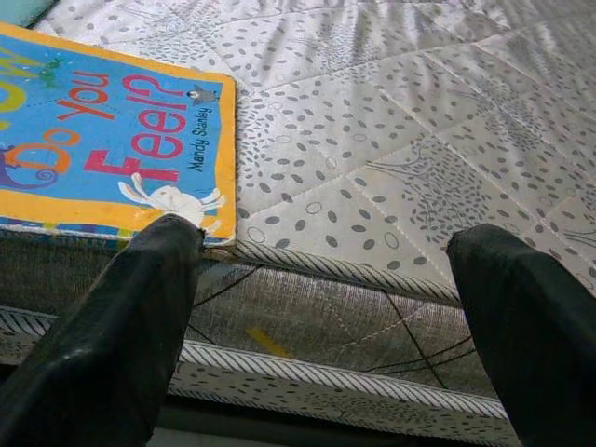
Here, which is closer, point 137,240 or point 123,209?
point 137,240

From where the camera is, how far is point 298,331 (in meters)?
0.215

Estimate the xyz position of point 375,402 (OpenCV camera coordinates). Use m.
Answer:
(0.051, 0.118, 0.249)

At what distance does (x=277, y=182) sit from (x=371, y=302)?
3.57 inches

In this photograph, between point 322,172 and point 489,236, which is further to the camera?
point 322,172

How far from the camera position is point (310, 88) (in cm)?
30.9

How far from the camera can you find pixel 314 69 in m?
0.327

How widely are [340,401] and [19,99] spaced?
0.270 metres

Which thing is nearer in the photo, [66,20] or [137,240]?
[137,240]

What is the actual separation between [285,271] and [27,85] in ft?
0.622

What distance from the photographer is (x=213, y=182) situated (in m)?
0.215

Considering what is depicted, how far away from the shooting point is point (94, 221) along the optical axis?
0.180 metres

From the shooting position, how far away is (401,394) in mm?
236

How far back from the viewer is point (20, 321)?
22.0 cm

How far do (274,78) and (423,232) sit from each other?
0.170 meters

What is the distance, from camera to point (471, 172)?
0.286 m

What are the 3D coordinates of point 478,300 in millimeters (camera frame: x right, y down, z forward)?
(41, 18, 87)

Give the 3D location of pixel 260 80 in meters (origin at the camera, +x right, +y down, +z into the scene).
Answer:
(-0.030, -0.112, 0.302)

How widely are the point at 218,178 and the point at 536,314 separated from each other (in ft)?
0.586

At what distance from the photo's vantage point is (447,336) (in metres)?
0.214

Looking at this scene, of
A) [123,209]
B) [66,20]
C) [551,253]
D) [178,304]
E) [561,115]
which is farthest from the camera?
[561,115]

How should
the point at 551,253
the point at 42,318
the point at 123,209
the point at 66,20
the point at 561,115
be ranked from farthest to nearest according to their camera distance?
1. the point at 561,115
2. the point at 66,20
3. the point at 551,253
4. the point at 42,318
5. the point at 123,209

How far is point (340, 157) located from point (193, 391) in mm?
208
